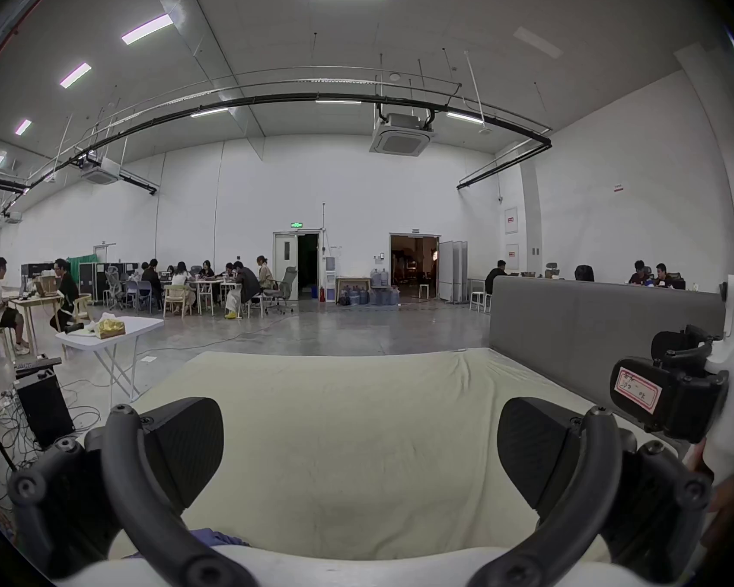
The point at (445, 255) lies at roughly 721.7 centimeters from the camera.
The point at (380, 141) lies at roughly 388.5 centimeters from the camera.
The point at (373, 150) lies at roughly 428.0 centimeters from the camera.
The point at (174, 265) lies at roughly 650.5 centimeters from the camera.
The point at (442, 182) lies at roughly 751.4 centimeters from the camera.
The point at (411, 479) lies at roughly 55.4 centimeters from the camera.
